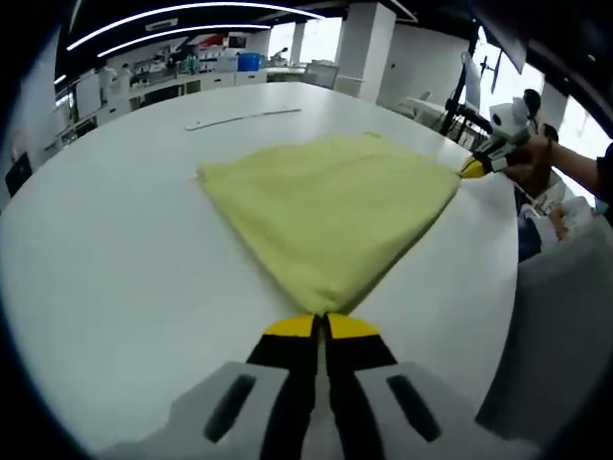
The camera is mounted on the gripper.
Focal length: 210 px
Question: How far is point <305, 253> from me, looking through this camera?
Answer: 16 centimeters.

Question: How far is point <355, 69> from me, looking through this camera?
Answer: 322 centimeters.

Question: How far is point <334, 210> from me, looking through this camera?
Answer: 20 centimeters.

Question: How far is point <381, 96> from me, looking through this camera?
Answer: 418 centimeters.

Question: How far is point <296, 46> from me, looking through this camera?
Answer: 436 centimeters.

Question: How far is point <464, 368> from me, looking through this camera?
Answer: 10 centimeters.

